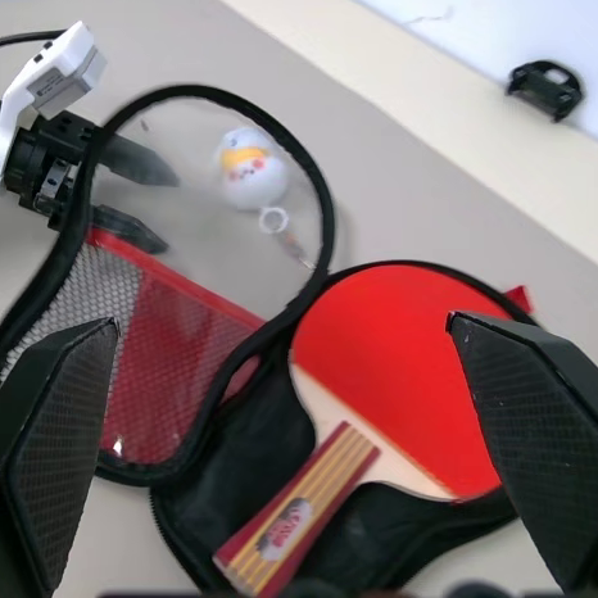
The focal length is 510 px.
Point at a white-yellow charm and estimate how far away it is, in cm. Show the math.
Position in the image: (250, 168)
Endpoints: (220, 172), (287, 165)
Size in pixels = √((287 − 220)² + (172 − 165)²) = 67 px
True size ≈ 6.1 cm
Distance from the camera = focal length × true size ÷ size in pixels = 510 × 6.1 ÷ 67 = 46.4 cm
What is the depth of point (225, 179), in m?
0.421
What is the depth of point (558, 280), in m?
0.413
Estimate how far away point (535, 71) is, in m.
0.598
